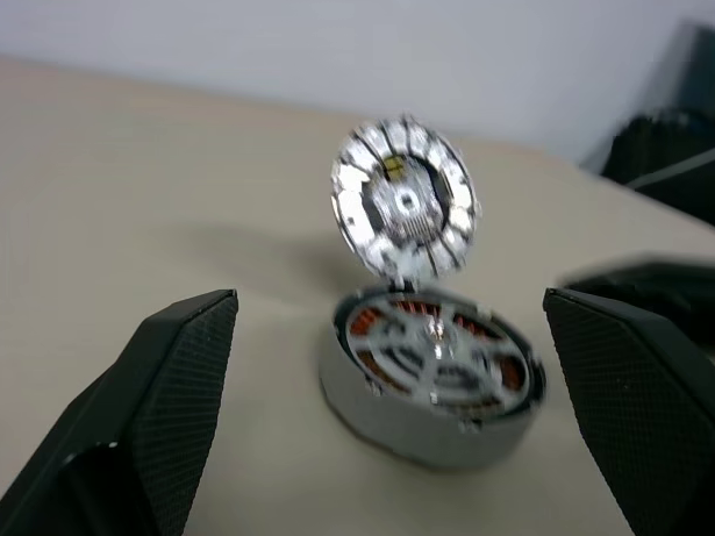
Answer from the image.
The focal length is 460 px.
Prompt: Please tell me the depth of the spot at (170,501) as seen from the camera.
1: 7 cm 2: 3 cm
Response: 1

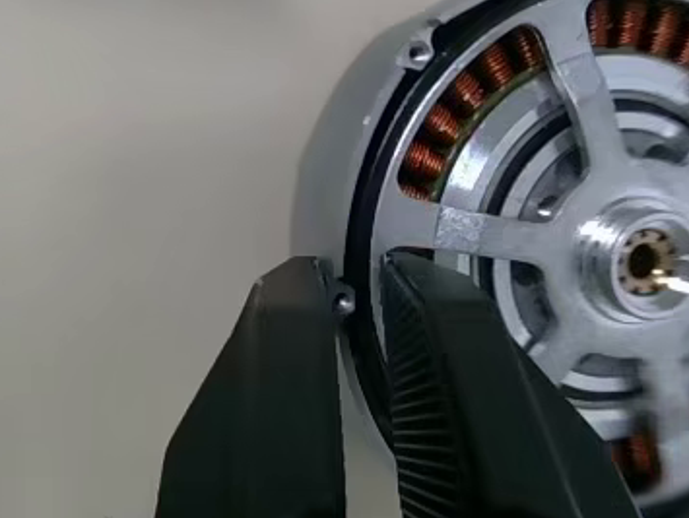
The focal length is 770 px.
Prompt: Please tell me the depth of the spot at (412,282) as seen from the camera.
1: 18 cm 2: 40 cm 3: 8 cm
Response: 3

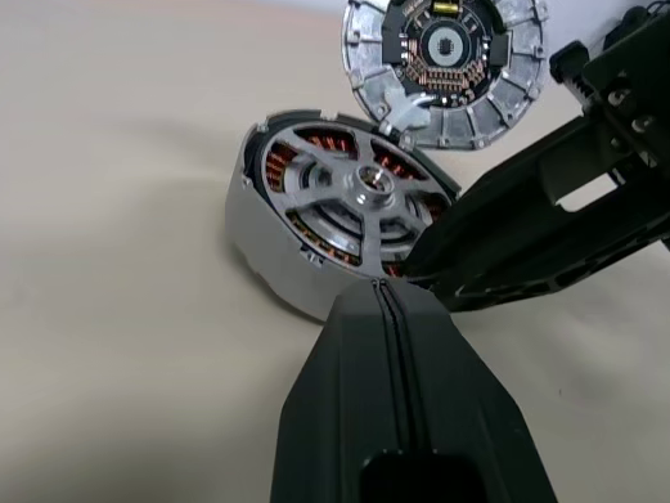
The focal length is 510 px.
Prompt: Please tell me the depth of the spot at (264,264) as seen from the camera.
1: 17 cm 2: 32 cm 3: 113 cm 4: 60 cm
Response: 1

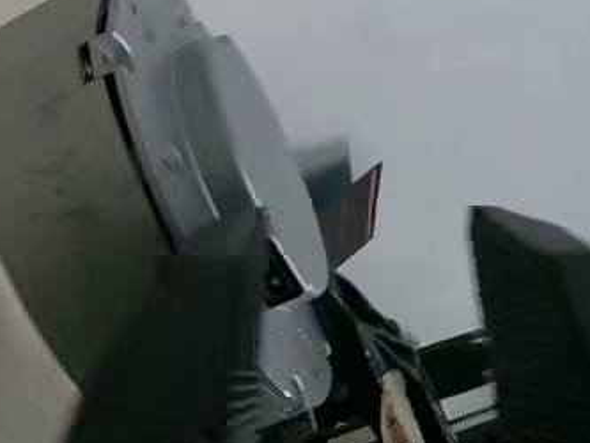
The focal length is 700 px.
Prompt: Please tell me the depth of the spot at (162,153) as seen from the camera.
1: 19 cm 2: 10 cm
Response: 2

